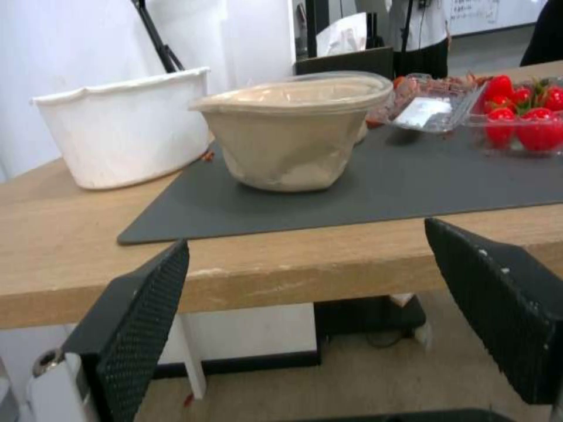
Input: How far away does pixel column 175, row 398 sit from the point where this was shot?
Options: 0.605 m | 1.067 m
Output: 1.067 m
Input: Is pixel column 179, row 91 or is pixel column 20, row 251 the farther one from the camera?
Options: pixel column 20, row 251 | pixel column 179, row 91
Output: pixel column 179, row 91
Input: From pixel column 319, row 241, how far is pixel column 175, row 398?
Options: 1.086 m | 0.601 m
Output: 1.086 m
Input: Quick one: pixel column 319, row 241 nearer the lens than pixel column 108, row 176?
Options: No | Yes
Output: Yes
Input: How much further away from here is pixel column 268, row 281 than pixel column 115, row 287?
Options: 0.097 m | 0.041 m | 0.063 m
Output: 0.097 m
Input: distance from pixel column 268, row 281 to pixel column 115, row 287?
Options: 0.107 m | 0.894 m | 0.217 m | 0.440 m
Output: 0.107 m
